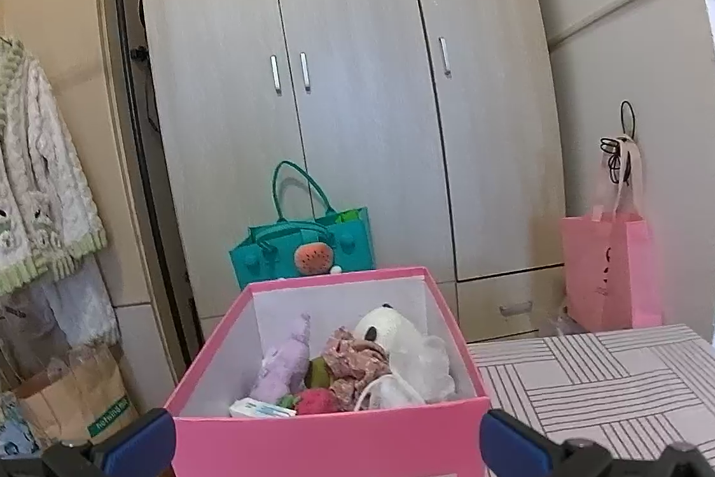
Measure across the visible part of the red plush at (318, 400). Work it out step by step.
Actual span ≈ 3.7 cm
Opposite edges: (297, 402), (337, 399)
Span in the image = √((337 − 297)² + (402 − 399)²) = 40 px
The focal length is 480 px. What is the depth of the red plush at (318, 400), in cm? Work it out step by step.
Distance from the camera = focal length × actual span ÷ span in the image = 480 × 3.7 ÷ 40 = 44.4 cm
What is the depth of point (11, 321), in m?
1.380
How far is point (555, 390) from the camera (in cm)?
44.0
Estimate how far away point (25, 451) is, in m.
1.154
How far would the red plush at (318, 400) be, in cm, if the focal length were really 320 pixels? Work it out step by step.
Distance from the camera = focal length × actual span ÷ span in the image = 320 × 3.7 ÷ 40 = 29.6 cm
